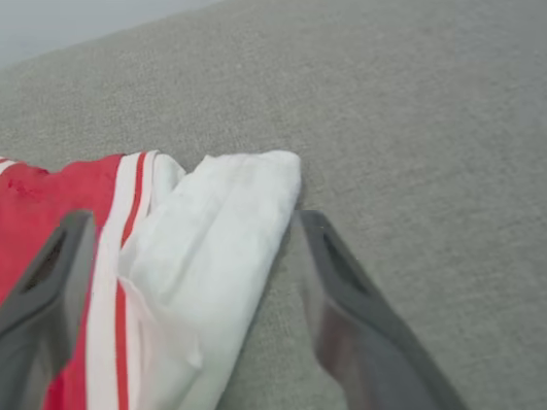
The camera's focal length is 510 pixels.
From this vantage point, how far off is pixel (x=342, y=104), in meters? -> 0.248 m
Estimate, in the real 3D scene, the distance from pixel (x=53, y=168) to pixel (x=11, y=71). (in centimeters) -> 15.6 cm
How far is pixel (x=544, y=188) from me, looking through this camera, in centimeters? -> 20.1 cm
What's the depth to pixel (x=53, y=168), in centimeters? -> 24.0 cm
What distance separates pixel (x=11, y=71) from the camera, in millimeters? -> 346 mm
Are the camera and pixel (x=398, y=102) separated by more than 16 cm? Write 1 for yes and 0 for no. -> 1
